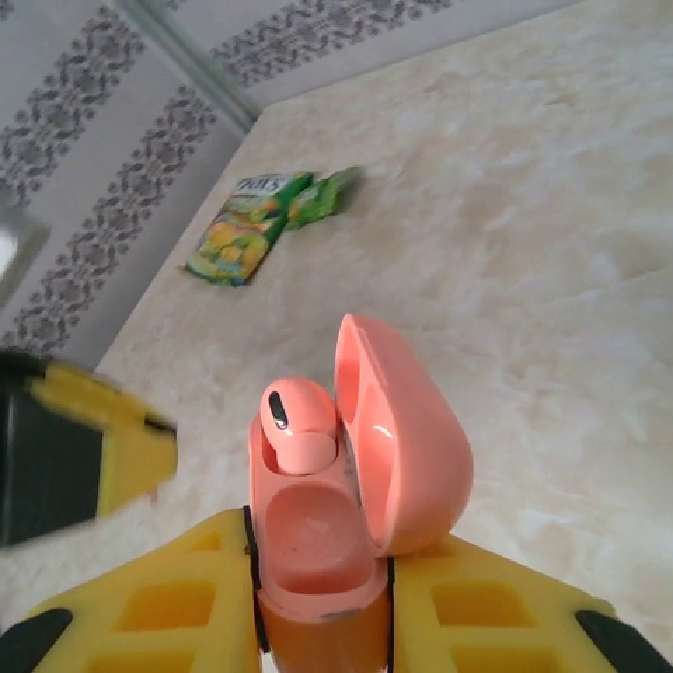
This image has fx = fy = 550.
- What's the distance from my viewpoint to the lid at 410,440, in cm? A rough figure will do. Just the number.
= 7
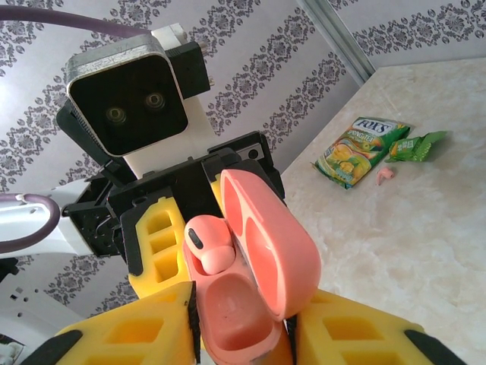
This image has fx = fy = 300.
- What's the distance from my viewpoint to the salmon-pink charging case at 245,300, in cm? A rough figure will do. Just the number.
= 8
